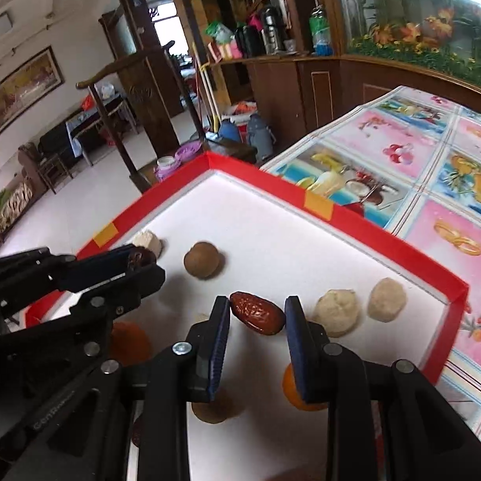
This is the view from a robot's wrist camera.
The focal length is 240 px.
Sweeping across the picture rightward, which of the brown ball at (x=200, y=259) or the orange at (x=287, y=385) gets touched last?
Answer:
The orange.
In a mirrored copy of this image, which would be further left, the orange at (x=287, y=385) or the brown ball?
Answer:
The orange.
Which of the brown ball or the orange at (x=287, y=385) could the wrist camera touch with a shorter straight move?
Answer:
The orange.
